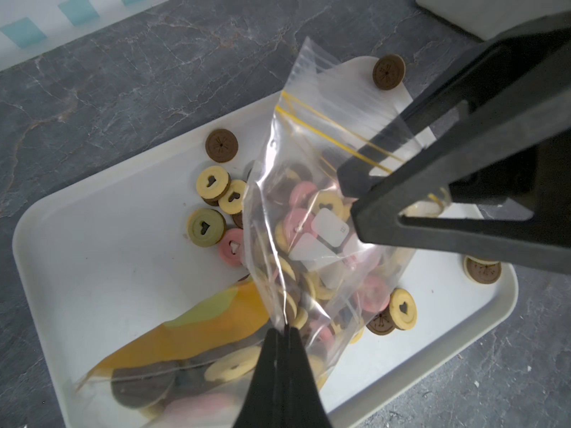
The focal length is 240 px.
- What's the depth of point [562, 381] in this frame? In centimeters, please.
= 22.6
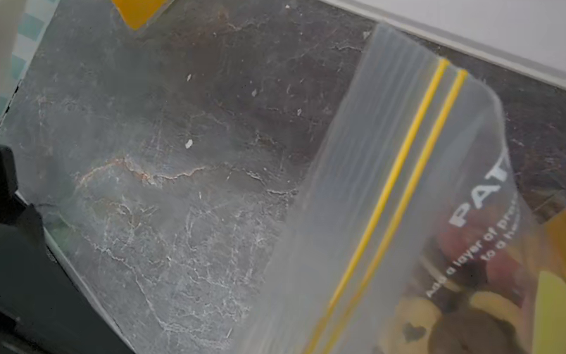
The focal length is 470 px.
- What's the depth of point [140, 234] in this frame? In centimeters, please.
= 40.3
